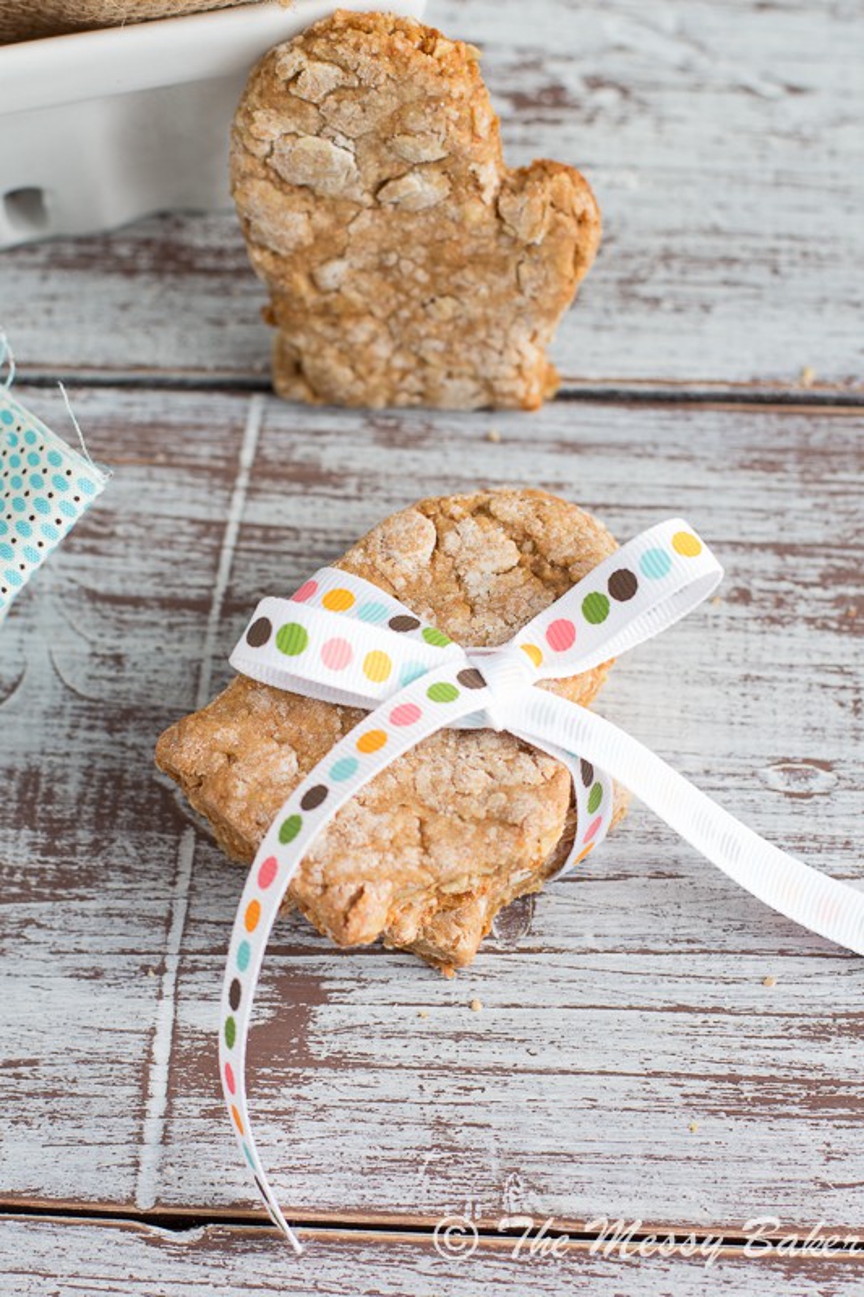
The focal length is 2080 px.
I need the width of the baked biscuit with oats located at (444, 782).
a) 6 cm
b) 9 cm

a) 6 cm

